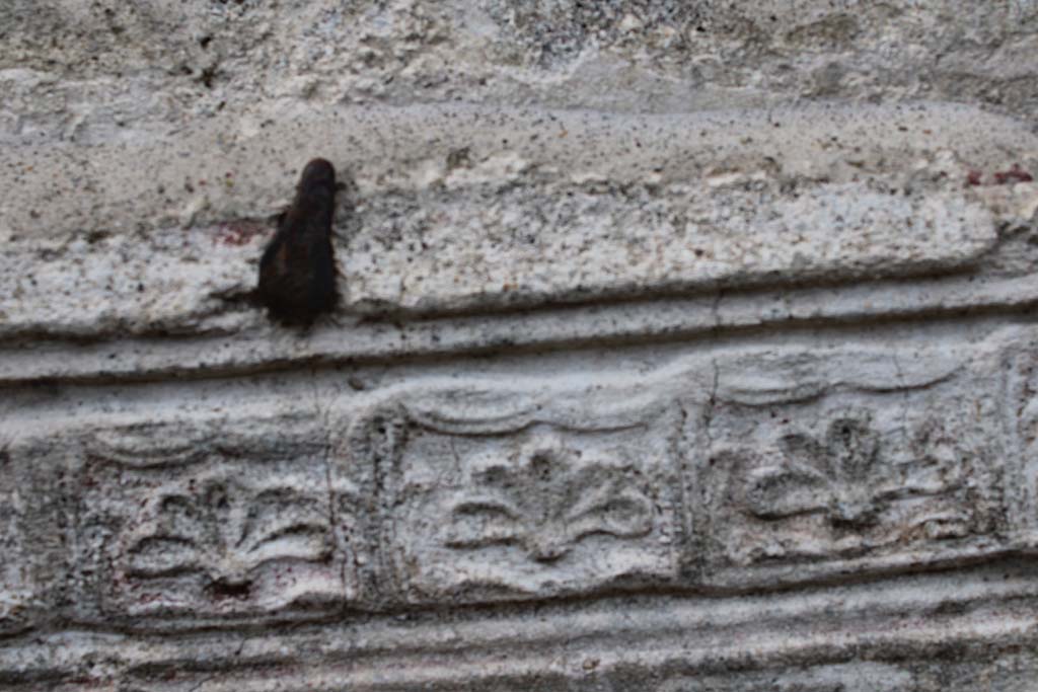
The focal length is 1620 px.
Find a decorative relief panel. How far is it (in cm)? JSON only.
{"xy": [518, 497], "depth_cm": 76.2}
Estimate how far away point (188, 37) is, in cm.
77.0
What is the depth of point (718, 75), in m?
0.780
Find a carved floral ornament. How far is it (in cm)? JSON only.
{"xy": [853, 476], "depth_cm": 76.8}
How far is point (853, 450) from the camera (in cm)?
76.8
